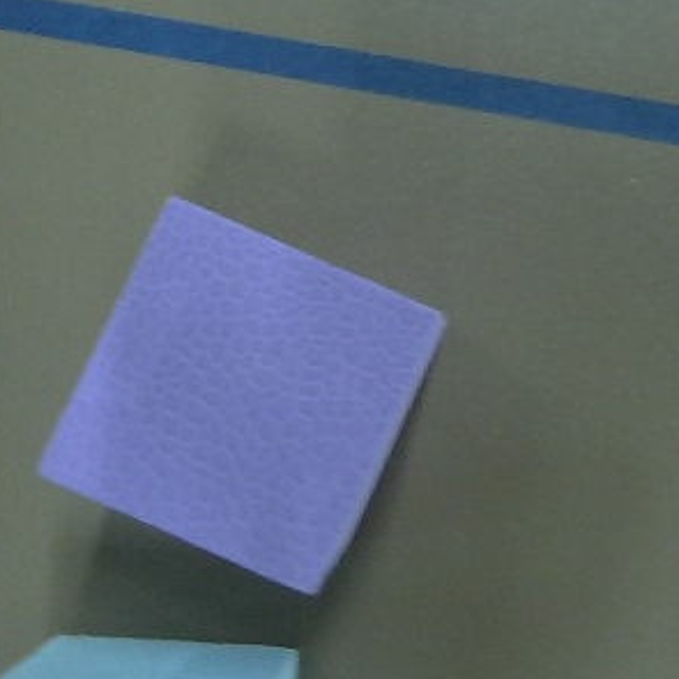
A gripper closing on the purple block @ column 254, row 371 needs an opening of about six centimetres.
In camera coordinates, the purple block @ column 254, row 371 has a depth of twenty-two centimetres.
